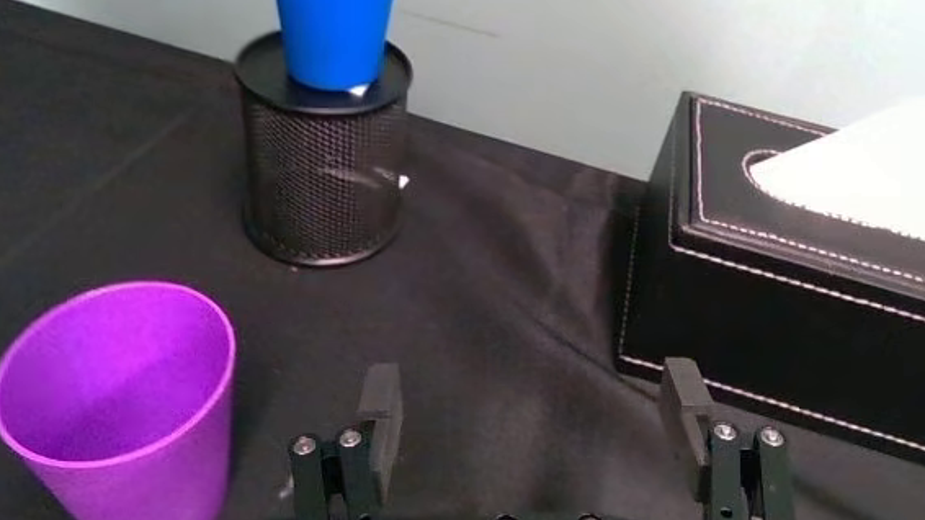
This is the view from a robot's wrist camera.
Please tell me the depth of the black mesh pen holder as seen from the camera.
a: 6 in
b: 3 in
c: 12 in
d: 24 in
c: 12 in

